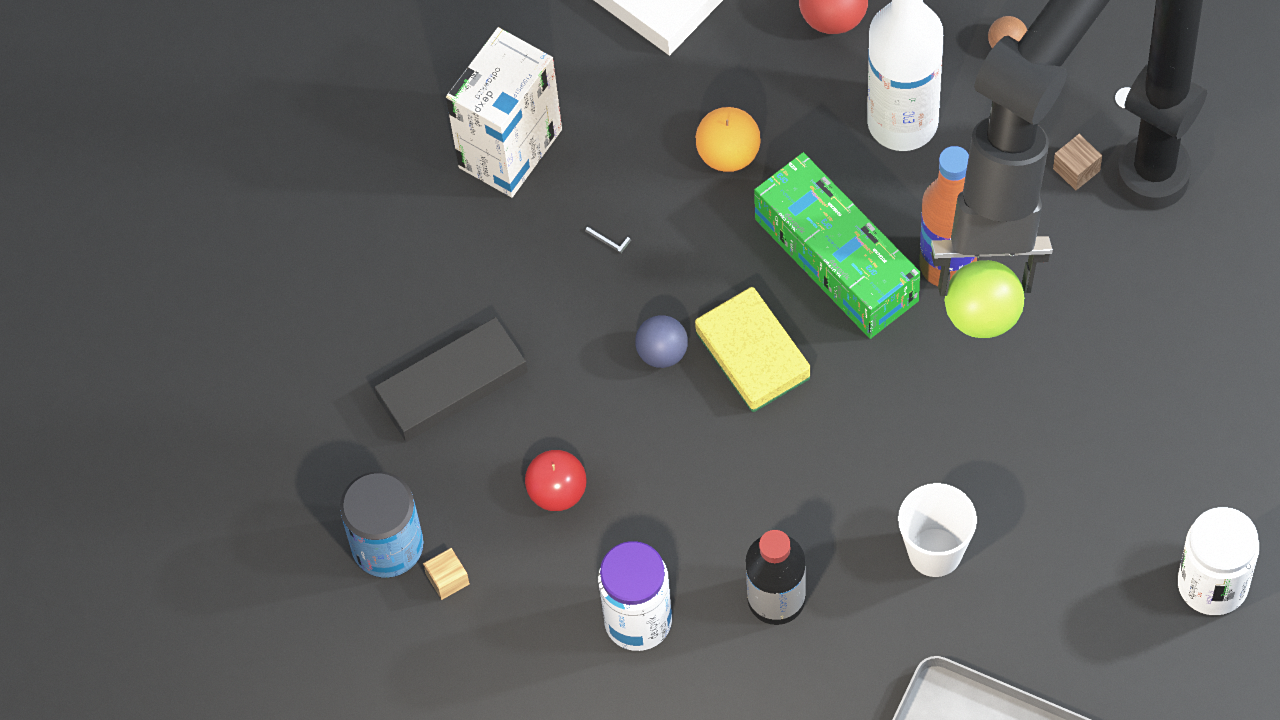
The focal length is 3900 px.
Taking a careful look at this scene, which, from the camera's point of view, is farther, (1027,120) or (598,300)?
(598,300)

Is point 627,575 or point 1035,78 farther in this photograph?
point 627,575

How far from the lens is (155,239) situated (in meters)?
4.15

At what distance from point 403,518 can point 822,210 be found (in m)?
0.55

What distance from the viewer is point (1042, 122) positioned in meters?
4.17

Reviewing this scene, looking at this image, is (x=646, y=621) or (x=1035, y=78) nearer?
(x=1035, y=78)

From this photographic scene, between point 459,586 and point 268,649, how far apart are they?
20.3 centimetres

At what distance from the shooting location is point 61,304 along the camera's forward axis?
4123mm

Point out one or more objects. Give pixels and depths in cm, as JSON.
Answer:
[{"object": "block", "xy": [446, 573], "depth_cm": 394.0}, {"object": "jar", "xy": [1218, 561], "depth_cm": 381.2}]

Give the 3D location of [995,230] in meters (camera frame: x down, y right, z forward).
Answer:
(-0.121, 0.333, 3.659)

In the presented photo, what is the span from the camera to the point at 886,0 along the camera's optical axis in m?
4.24

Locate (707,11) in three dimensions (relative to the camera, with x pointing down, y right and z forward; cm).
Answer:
(-37.8, 7.3, 422.8)

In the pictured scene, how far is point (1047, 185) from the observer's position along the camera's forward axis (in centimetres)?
413.3

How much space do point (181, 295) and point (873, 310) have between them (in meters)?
0.73

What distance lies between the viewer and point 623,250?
162.27 inches

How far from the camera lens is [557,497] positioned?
395.5 cm

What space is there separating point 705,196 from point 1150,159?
471 mm

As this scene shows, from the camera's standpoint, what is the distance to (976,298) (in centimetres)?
370.4
